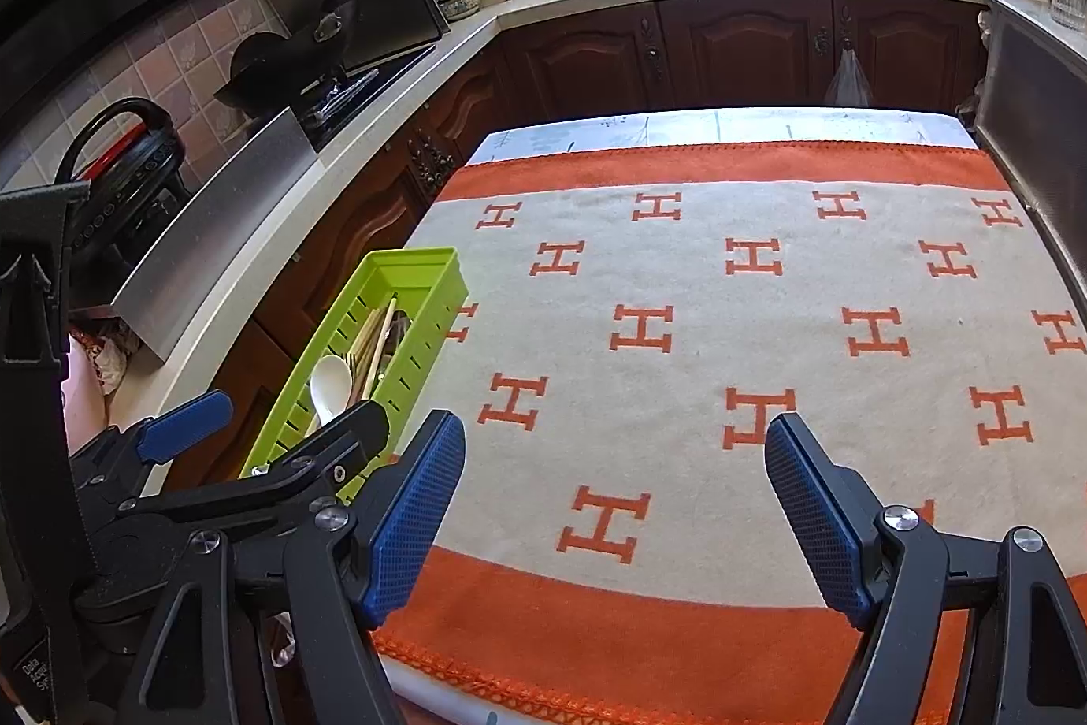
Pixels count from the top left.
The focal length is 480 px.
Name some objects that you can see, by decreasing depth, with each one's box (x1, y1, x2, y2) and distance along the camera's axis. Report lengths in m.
black wok: [216, 0, 356, 118], 0.594 m
green plastic basket: [241, 248, 467, 500], 0.453 m

